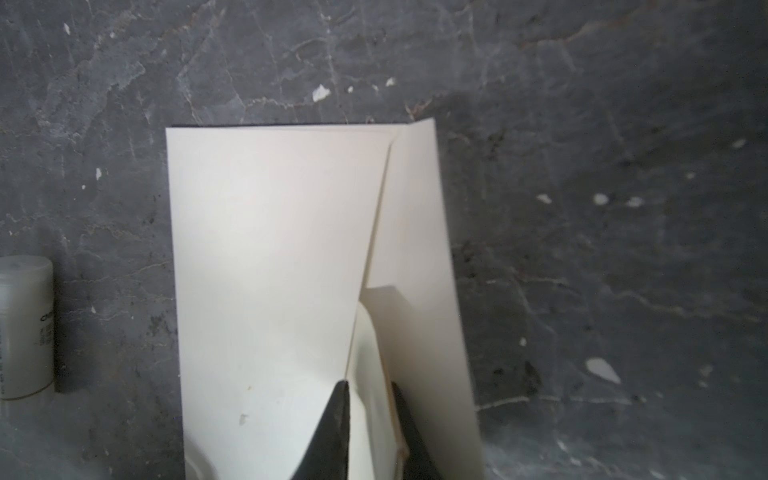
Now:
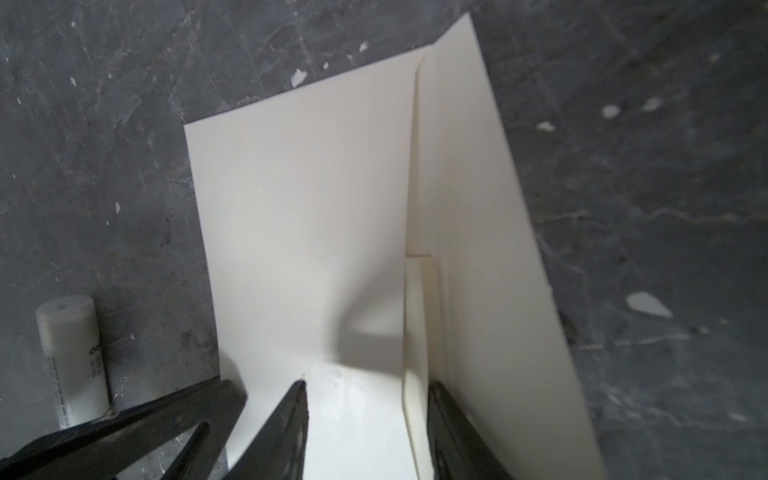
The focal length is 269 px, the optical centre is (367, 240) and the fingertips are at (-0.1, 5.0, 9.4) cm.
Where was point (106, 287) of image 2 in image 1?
[70, 252]
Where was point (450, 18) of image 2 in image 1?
[476, 79]
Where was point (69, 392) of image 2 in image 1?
[11, 358]
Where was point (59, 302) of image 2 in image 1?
[12, 261]
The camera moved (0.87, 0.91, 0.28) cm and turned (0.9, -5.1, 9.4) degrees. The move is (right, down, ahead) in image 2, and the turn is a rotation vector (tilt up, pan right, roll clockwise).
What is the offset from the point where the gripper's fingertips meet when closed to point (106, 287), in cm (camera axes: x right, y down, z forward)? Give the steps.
In image 1: (70, 252)
Lens distortion: small
With the camera's turn undone = (70, 252) rotated by (-0.9, 5.1, -9.4) degrees = (123, 297)
Parallax in x = 123 − 106 = 17 px
Pixels from centre = 123 − 367 = -244 px
Depth = (focal length × move right − pixels from centre × move ahead) ÷ parallax = (269 × 0.87 − (-244) × 0.28) ÷ 17 = (234.03 − (-68.32)) ÷ 17 = 302.35 ÷ 17 = 17.8 cm
Right of the camera ≈ -17.3 cm
Down from the camera ≈ 2.9 cm
Offset = (right, down, depth) − fingertips = (-17.3, 2.9, 17.8) − (-0.1, 5.0, 9.4) = (-17.2, -2.1, 8.4) cm
Would the fingertips close on that exact spot? no
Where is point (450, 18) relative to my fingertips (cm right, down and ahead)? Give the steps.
In image 1: (476, 79)
Lens distortion: small, but non-square pixels can throw off triangulation
Estimated depth ≈ 7.5 cm
Right of the camera ≈ 2.3 cm
Down from the camera ≈ -5.8 cm
Offset = (right, down, depth) − fingertips = (2.3, -5.8, 7.5) − (-0.1, 5.0, 9.4) = (2.4, -10.8, -1.9) cm
Would the fingertips close on that exact spot? no
